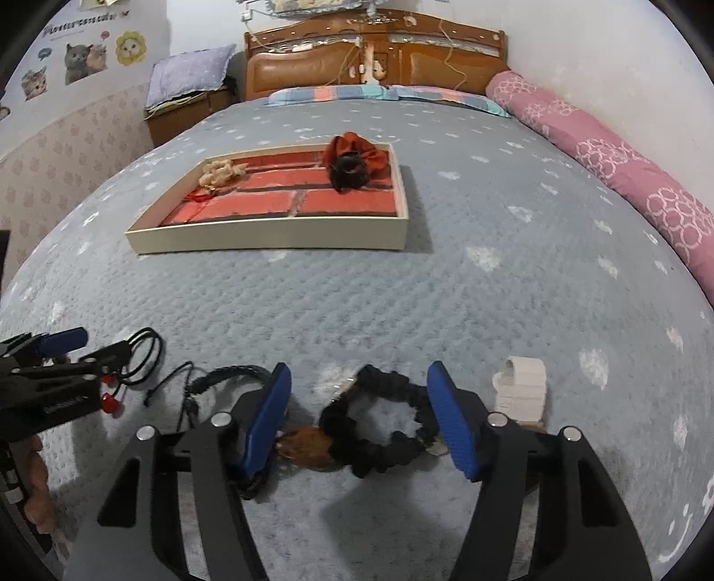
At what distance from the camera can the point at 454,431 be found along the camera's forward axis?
0.072m

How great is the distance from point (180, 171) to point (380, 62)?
1506mm

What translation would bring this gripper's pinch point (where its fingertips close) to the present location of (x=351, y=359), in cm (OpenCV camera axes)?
(-0.5, 0.6, 4.7)

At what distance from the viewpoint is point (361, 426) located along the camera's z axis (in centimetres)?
14.5

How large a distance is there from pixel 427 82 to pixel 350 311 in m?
1.761

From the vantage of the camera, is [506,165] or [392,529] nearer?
[392,529]

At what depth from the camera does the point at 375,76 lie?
1.323 m

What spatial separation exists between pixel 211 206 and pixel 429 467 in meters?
0.379

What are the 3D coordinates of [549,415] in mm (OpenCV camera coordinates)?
(127, 80, 136)

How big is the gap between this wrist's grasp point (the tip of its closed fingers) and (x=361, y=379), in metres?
0.023

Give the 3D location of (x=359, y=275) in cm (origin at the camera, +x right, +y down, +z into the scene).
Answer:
(0.2, -1.5, 23.0)

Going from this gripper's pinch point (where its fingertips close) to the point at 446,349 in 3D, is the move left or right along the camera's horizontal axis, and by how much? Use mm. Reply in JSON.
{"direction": "right", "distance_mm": 59}

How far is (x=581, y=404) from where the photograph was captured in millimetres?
136

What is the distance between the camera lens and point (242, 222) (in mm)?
233

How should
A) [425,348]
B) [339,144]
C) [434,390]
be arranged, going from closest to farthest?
1. [434,390]
2. [425,348]
3. [339,144]

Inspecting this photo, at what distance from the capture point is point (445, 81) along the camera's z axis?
1.266m

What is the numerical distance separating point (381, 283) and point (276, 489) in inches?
6.61

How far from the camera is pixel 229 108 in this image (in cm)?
125.5

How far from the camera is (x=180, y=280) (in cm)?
22.9

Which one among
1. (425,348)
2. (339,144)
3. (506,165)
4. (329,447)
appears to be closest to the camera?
(329,447)

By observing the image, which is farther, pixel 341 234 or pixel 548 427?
pixel 341 234

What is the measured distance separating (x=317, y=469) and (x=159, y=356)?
14.7cm

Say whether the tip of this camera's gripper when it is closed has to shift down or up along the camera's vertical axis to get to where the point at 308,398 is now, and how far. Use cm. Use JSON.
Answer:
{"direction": "down", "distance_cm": 2.7}

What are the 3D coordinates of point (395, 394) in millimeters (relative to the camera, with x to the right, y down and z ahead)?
(21, 57, 149)

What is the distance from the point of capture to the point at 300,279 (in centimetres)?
22.7

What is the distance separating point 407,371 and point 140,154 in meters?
2.186

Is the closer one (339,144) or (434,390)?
(434,390)
